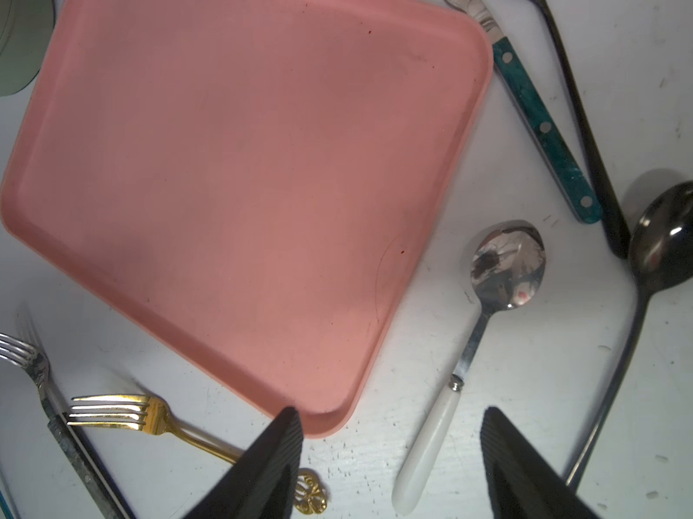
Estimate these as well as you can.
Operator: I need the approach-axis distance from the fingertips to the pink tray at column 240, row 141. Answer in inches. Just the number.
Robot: 7
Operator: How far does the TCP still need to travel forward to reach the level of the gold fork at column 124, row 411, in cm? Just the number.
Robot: 10
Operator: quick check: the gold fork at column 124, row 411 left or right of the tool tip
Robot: left
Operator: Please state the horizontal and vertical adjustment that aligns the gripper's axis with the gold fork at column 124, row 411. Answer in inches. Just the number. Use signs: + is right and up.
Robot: [-9, -5]
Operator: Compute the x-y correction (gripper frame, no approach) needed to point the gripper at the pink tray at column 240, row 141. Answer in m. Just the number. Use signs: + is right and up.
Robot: [-0.12, 0.06]
